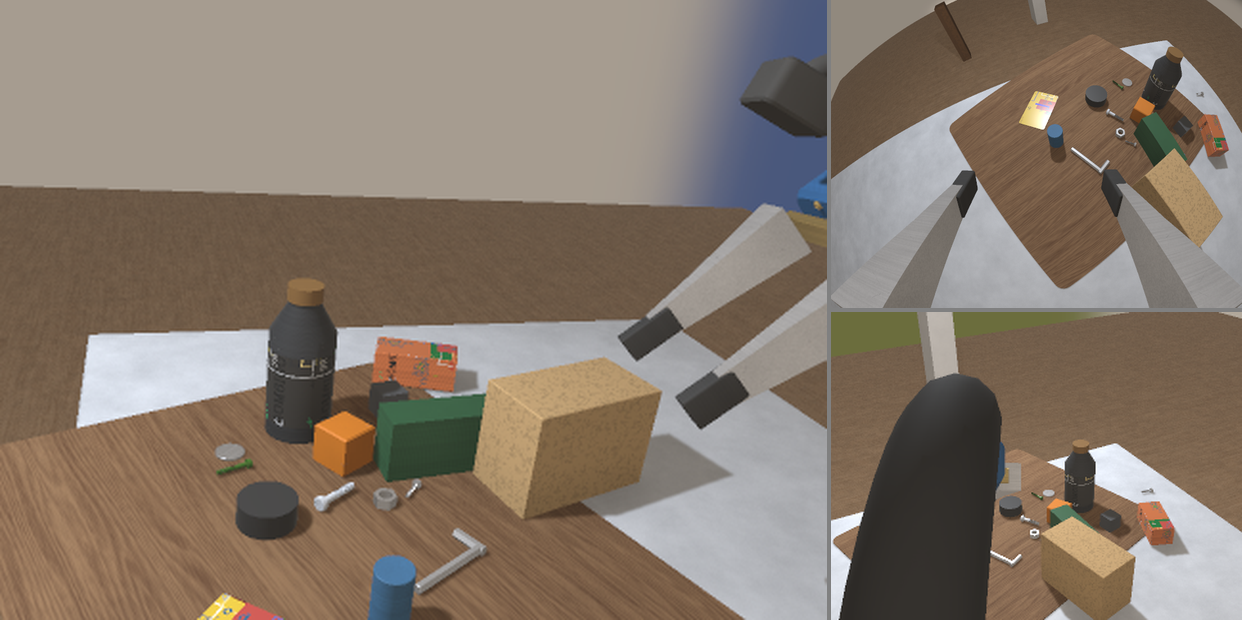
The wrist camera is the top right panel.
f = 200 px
**Question:** Check the photo: how much farther is pixel (1045, 55) than the card at pixel (1039, 110)? Reply in plain English.
**Answer:** How much farther pixel (1045, 55) is than the card at pixel (1039, 110) from the camera: 139.6 centimetres.

**Question:** Check the photo: how much farther is the nut at pixel (1118, 134) than the box at pixel (1180, 198)? Reply in plain English.
**Answer:** How much farther the nut at pixel (1118, 134) is than the box at pixel (1180, 198) from the camera: 13.4 centimetres.

**Question:** Check the photo: how much farther is the bolt at pixel (1121, 87) than the cylinder at pixel (1055, 135)? Reply in plain English.
**Answer:** How much farther the bolt at pixel (1121, 87) is than the cylinder at pixel (1055, 135) from the camera: 5.9 centimetres.

**Question:** Judging from the image, how far is the card at pixel (1039, 110) from the cylinder at pixel (1055, 135)? Reply in plain English.
**Answer:** The straight-line distance between the card at pixel (1039, 110) and the cylinder at pixel (1055, 135) is 9.6 centimetres.

**Question:** please estimate depth for pixel (1220, 235)
Reply in plain English.
**Answer:** Along the camera's viewing axis, pixel (1220, 235) is 23.3 centimetres out.

**Question:** ok so the block at pixel (1156, 138) and the hex key at pixel (1091, 162), which one is further away from the camera in this shot
Reply in plain English.
**Answer:** Between the hex key at pixel (1091, 162) and the block at pixel (1156, 138), the one that lies farther from the camera is the hex key.

**Question:** How far from the camera would you say pixel (925, 82) is? Reply in plain English.
**Answer:** The z-distance from the camera to pixel (925, 82) is 196.0 centimetres.

**Question:** Work out how far pixel (1021, 13) is from the camera's viewpoint. Reply in plain English.
**Answer:** Looking through the camera, pixel (1021, 13) is about 224.1 centimetres away.

